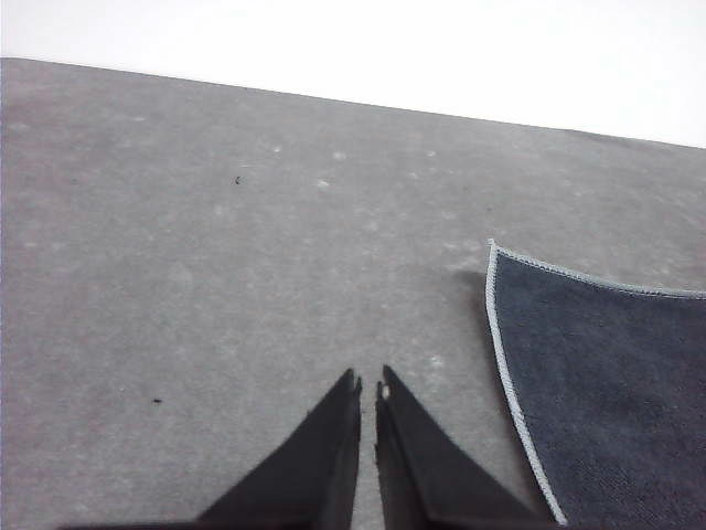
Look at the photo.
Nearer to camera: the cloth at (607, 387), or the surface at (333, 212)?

the cloth at (607, 387)

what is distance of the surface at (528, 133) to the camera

72.4 cm

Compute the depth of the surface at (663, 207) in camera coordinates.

56.8 cm

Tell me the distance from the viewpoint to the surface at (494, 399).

28.1 cm

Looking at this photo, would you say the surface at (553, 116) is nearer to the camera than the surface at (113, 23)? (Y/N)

N

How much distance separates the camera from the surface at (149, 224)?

37.4 cm

